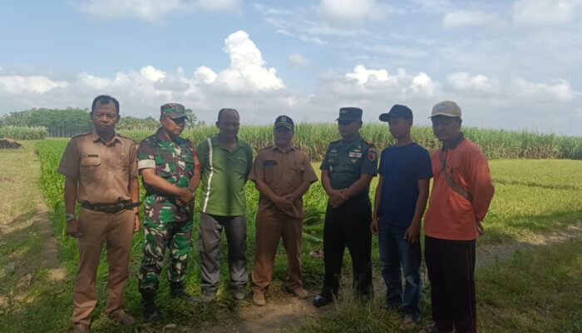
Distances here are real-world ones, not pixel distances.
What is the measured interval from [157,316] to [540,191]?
11.8 metres

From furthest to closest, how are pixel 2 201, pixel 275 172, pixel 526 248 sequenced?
pixel 2 201 > pixel 526 248 > pixel 275 172

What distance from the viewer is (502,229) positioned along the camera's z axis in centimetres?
688

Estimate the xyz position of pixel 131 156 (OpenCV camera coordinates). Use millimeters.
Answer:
(-1370, -82, 3311)

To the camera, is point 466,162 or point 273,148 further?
point 273,148

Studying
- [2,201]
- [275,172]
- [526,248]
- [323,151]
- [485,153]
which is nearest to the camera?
[275,172]

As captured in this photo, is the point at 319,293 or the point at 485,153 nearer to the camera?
the point at 319,293

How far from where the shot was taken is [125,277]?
10.9 ft

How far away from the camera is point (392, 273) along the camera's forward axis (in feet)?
11.7

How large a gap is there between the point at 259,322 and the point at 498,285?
2.69 meters

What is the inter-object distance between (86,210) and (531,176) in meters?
16.6

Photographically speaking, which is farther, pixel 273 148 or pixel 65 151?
pixel 273 148

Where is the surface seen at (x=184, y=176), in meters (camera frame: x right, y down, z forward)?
(-0.96, 0.09, 3.49)

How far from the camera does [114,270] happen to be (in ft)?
10.7

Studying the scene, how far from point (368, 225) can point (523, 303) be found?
1.81 metres

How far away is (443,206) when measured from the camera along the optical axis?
2.96 meters

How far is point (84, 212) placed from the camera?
308cm

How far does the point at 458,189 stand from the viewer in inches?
115

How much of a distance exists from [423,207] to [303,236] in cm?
283

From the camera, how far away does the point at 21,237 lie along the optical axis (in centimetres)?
640

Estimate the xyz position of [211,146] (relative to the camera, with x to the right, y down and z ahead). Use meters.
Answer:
(-0.77, -0.19, 3.71)

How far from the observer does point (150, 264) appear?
3350mm

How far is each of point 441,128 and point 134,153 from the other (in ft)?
8.40
